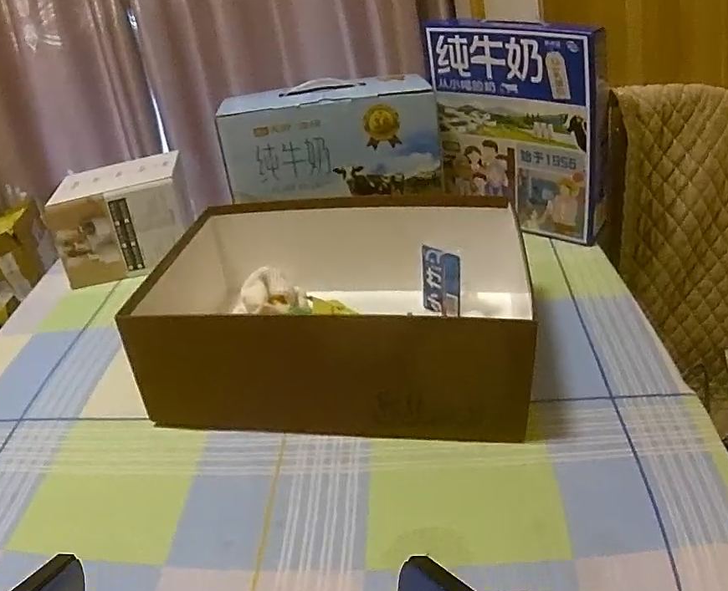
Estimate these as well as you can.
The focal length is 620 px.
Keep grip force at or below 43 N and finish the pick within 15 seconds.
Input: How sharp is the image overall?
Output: The image is somewhat soft and grainy, with fine details smeared.
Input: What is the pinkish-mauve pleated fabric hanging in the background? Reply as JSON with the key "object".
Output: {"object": "curtain"}
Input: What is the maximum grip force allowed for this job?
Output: 43 N
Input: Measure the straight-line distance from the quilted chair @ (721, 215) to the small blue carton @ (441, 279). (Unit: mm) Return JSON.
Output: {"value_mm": 545}
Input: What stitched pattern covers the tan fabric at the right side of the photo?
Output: Quilted diamonds
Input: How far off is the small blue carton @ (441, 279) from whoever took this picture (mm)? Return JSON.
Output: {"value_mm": 640}
